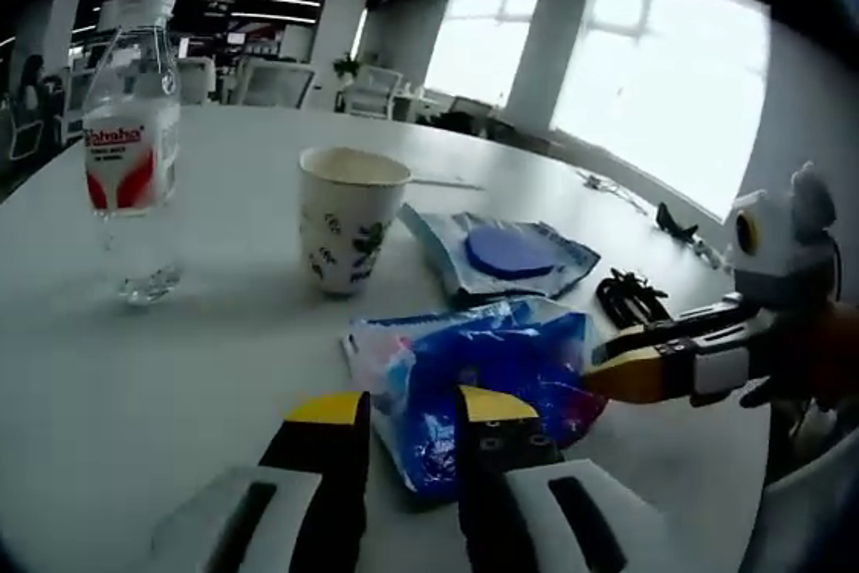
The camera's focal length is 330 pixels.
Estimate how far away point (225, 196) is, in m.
0.29
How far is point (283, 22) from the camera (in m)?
4.47
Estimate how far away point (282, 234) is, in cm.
25.4
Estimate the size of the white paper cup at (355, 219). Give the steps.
Actual size ≈ 9.5 cm
Opposite edges: (355, 150), (355, 291)
Apparent size = 291 - 150 = 141 px
